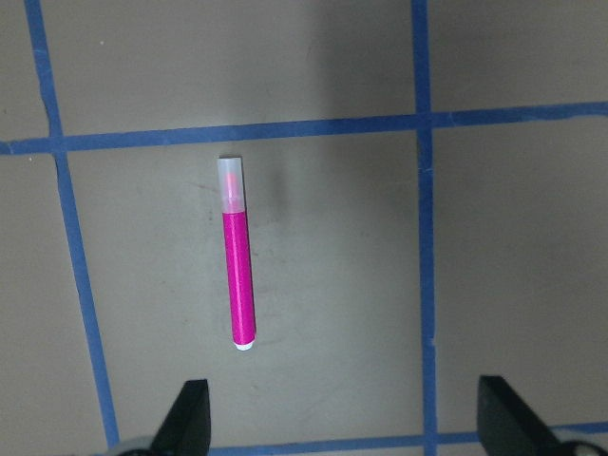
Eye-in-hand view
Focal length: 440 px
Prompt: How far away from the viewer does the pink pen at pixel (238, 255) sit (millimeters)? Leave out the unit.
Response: 297

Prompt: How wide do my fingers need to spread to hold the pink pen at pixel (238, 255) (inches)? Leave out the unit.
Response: 0.6

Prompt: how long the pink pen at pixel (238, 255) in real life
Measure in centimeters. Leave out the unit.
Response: 13.7

